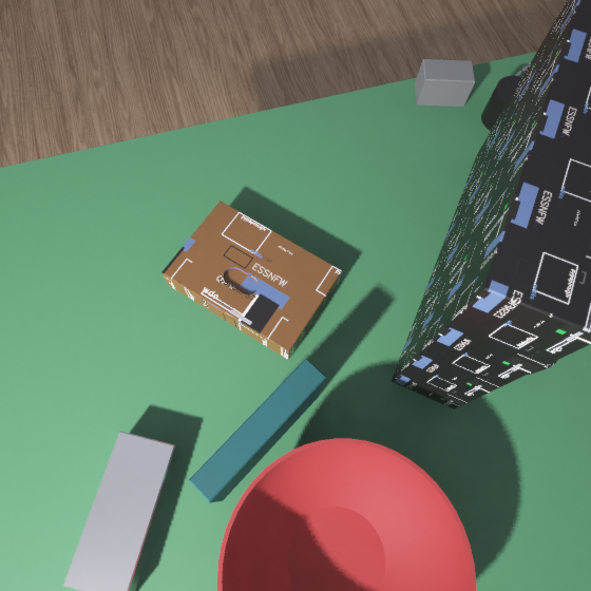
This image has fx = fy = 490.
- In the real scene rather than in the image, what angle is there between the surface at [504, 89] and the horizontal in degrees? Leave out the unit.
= 0
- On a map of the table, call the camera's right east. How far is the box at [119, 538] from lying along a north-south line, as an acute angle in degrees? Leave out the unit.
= 9
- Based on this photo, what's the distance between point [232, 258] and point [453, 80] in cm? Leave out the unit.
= 24.6
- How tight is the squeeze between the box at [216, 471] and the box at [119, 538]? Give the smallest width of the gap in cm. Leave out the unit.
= 2.2
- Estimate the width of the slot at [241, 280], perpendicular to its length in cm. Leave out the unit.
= 1.4
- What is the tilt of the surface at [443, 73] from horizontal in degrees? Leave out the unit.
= 0
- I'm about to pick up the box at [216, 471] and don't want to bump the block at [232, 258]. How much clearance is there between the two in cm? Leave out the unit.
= 1.8
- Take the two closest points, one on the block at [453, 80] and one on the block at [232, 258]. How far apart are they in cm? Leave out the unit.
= 19.0
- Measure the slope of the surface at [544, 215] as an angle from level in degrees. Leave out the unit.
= 0
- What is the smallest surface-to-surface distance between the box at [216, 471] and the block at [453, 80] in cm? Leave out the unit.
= 27.4
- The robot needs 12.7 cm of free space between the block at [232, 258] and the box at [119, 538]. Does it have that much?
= no
